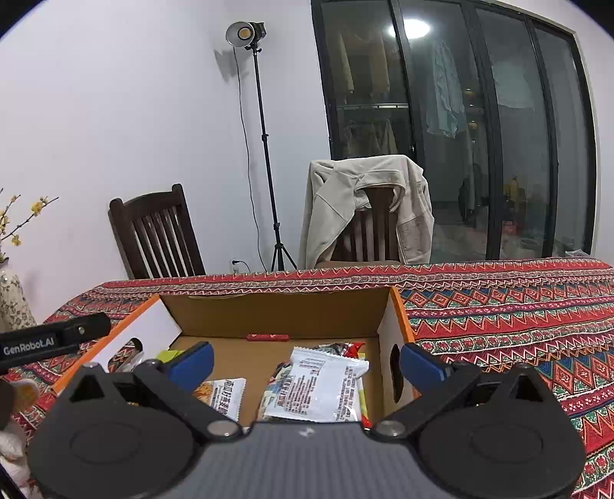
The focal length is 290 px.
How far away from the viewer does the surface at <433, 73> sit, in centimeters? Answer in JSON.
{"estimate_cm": 165.6}
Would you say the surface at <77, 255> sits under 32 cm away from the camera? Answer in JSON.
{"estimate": false}
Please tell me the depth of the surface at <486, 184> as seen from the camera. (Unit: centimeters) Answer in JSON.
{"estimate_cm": 178.0}
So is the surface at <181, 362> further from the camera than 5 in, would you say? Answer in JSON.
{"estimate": false}
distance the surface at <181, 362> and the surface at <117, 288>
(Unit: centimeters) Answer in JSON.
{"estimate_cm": 69.4}
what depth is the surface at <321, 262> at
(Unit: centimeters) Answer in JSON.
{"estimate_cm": 120.8}
